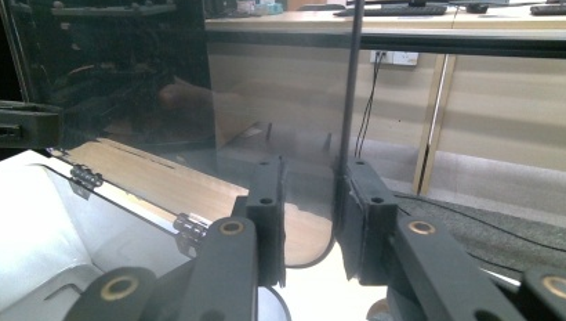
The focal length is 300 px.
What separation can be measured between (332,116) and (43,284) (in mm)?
276

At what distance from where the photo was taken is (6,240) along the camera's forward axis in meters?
0.210

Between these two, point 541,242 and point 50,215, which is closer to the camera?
point 50,215

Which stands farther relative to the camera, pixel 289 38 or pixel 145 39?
pixel 145 39

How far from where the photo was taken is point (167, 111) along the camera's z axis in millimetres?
168

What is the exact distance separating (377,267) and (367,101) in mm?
1241

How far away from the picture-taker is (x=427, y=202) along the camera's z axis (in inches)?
52.82

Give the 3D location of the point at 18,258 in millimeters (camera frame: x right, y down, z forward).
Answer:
(-194, 71, 219)

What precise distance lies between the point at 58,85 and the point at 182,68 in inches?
4.59

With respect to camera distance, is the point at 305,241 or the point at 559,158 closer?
the point at 305,241

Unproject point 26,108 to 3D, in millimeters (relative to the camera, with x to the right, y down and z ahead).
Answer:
(-176, -36, 205)

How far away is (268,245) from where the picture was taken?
0.080 m

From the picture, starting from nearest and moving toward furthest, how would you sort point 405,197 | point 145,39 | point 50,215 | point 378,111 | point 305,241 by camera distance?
point 305,241 → point 145,39 → point 50,215 → point 378,111 → point 405,197

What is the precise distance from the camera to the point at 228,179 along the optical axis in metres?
0.152

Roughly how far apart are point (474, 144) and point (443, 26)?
0.467 meters

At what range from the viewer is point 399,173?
153.7 cm

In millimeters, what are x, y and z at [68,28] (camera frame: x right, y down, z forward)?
(-130, -80, 181)

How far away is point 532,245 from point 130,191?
4.618 feet

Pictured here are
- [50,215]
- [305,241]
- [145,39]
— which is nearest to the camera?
[305,241]

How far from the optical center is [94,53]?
0.592 feet

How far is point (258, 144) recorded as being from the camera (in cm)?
12.7

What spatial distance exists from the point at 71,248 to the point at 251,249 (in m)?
0.251

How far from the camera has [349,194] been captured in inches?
3.51
